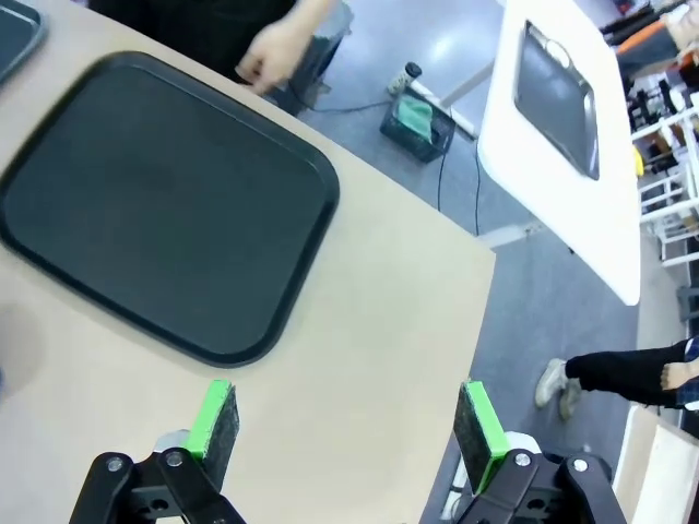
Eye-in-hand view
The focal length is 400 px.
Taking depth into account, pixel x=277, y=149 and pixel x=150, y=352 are 0.26 meters apart.
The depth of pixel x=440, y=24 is 2.01 meters.
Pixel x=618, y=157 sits 0.91 meters from the camera.
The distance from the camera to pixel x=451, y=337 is 0.49 meters.
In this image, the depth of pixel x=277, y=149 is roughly 0.43 meters.
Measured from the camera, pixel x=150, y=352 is 0.34 meters away.
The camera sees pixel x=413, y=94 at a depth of 1.66 meters.
